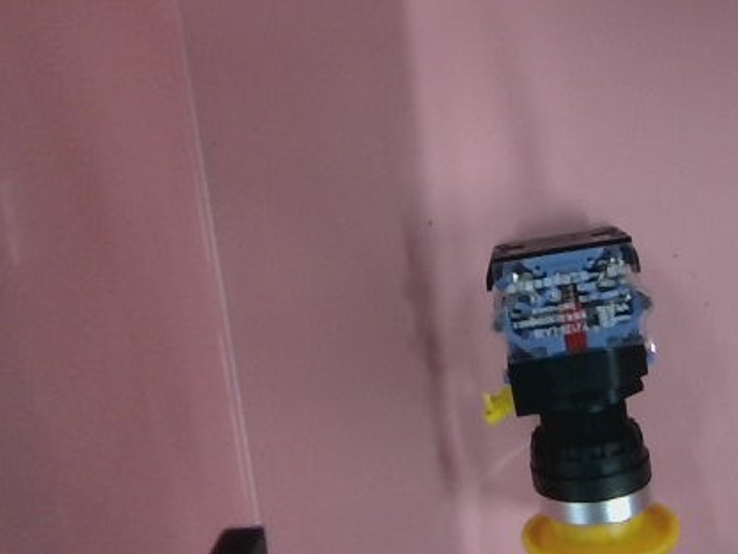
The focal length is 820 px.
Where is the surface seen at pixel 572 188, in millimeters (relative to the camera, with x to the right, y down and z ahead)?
(52, -23, 206)

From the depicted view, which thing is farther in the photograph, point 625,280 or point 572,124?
point 572,124

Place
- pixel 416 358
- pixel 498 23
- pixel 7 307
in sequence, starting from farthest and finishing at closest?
1. pixel 416 358
2. pixel 498 23
3. pixel 7 307

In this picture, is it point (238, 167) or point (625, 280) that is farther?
point (238, 167)

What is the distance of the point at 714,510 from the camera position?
8.54 inches

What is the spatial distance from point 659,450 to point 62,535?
14.6cm

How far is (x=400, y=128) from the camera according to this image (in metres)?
0.210

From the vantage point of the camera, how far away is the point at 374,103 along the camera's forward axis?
8.24 inches

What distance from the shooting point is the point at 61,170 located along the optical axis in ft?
0.537

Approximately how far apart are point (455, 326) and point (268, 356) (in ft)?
0.169

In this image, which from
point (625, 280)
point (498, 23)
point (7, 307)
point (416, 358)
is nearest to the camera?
point (7, 307)

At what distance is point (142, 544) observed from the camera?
7.24 inches

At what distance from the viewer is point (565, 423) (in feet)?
0.621

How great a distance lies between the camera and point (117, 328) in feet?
0.591

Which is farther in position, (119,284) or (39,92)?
(119,284)

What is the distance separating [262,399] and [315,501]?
0.107 feet

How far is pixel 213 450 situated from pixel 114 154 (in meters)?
0.081

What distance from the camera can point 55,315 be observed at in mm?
159

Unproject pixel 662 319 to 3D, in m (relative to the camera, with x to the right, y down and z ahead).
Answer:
(0.077, 0.011, 0.209)

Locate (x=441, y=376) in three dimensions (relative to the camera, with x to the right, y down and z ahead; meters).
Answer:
(0.020, 0.027, 0.221)

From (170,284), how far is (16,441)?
66mm

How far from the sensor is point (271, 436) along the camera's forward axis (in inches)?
9.11

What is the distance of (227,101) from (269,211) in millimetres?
30
